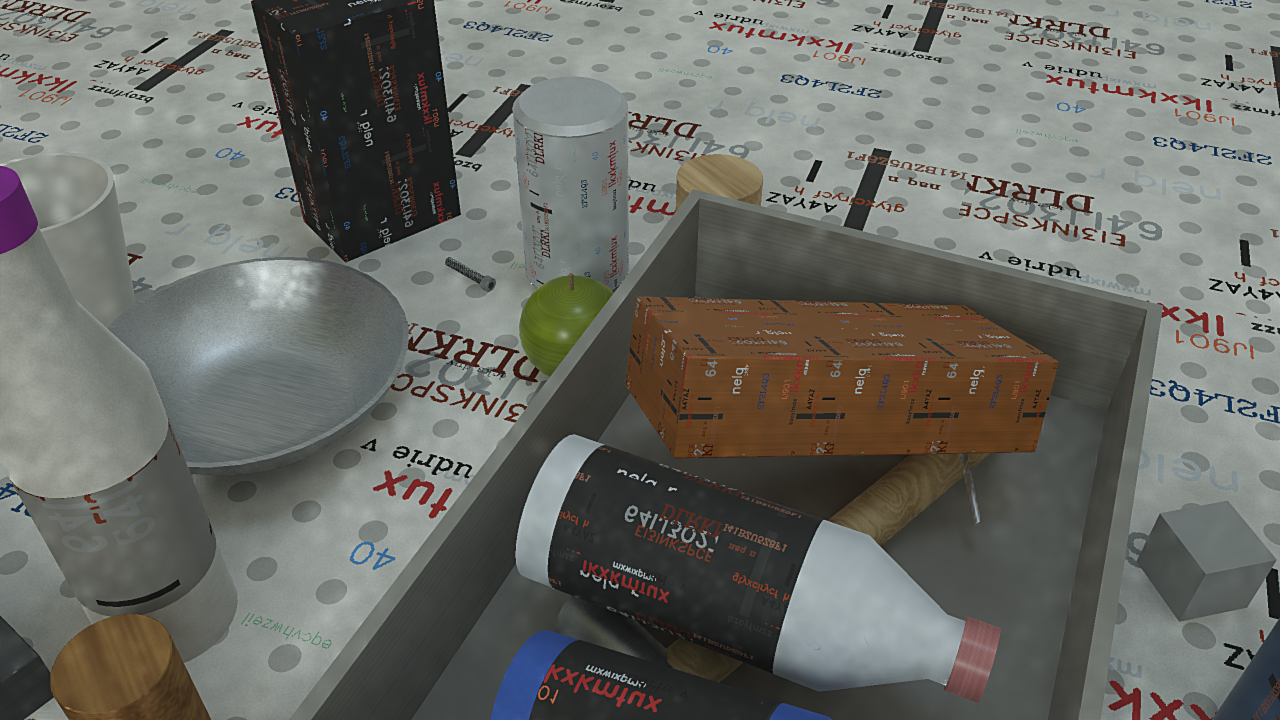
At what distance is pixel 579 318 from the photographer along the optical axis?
1.927 ft

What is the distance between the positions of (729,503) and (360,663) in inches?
6.07

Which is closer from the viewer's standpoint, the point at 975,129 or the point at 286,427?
the point at 286,427

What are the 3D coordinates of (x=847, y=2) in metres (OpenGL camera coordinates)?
(0.192, 0.331, -1.013)

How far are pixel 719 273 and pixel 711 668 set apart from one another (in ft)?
0.89

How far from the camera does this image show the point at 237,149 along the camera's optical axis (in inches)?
32.06

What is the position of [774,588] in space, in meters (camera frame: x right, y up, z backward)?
(0.051, -0.087, -0.417)

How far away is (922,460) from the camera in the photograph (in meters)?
0.54

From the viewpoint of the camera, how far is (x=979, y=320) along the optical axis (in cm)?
55.3

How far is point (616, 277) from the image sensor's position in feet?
2.23

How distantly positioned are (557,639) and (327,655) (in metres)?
0.13

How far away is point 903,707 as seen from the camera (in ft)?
1.54

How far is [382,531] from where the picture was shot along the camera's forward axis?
54.3 centimetres

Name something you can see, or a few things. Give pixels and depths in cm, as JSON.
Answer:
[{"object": "bolt", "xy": [473, 275], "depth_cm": 68.9}, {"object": "bottle", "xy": [740, 575], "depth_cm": 42.1}]

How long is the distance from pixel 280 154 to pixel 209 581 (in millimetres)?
422

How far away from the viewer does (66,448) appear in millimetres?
393

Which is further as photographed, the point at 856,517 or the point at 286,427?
the point at 286,427

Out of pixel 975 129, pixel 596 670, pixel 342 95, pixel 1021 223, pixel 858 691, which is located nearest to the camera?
pixel 596 670
